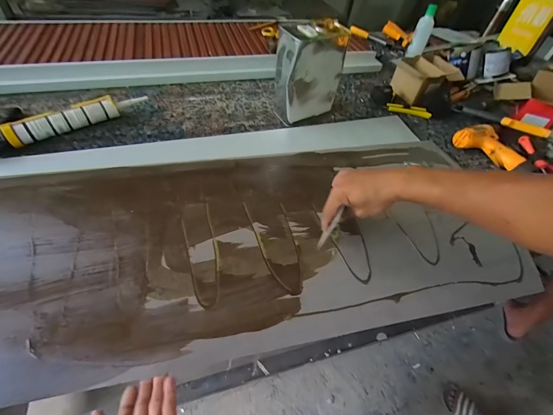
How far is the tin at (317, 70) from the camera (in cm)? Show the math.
Edges: (311, 19), (311, 117)
Real size ≈ 26.4 cm
Size in pixels = 117 − 19 = 98 px
Focal length ≈ 280 px
Depth = focal length × real size ÷ size in pixels = 280 × 26.4 ÷ 98 = 75.4 cm
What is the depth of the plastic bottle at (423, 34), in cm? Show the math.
Edges: (433, 3), (411, 57)
Real size ≈ 21.2 cm
Size in pixels = √((433 − 411)² + (57 − 3)²) = 58 px
Depth = focal length × real size ÷ size in pixels = 280 × 21.2 ÷ 58 = 102.3 cm
